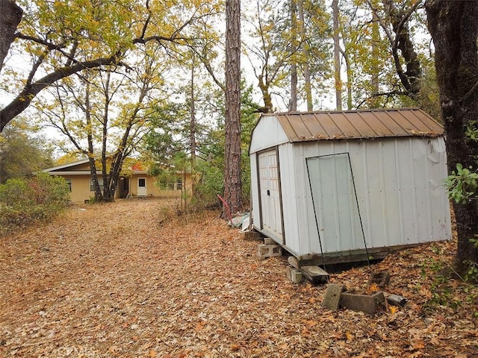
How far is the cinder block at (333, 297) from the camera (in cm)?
346.7
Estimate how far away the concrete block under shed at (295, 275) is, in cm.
430.1
